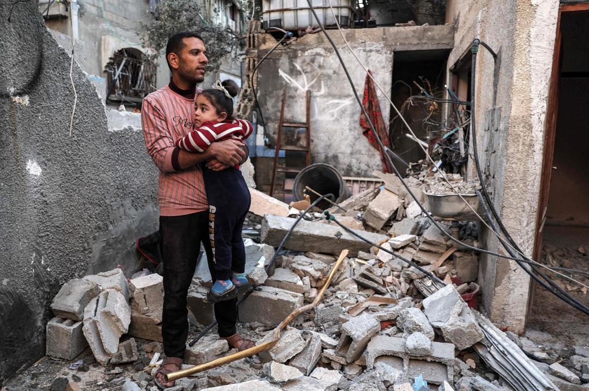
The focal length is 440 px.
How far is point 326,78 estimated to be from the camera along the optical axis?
29.2ft

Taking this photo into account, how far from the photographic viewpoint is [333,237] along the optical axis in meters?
4.74

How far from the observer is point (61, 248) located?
3.30 meters

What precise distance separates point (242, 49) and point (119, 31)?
3457 mm

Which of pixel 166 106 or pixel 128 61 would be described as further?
pixel 128 61

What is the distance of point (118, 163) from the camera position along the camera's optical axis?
401 centimetres

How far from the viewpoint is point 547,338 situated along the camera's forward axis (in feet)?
12.1

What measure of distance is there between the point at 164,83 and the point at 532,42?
12640 millimetres

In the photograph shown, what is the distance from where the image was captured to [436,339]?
327 centimetres

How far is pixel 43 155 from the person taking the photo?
10.1ft

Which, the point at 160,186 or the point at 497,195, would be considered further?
the point at 497,195

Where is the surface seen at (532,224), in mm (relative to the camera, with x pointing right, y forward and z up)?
(1924, 3539, -234)

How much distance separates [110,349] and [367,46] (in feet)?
24.0

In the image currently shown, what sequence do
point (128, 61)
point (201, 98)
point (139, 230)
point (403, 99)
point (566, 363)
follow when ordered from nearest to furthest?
point (201, 98) < point (566, 363) < point (139, 230) < point (403, 99) < point (128, 61)

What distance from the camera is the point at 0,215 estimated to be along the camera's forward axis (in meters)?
2.75

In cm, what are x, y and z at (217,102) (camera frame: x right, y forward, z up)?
(-45, 255, 54)

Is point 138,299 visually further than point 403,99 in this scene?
No

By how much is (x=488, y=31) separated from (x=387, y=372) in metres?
3.66

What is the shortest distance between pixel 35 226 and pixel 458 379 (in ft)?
10.1

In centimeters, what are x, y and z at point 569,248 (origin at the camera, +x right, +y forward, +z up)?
(360, 572, -69)

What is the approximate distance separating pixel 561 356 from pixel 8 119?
14.1ft

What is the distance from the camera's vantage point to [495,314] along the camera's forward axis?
3.72 meters

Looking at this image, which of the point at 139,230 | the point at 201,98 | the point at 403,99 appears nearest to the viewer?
the point at 201,98
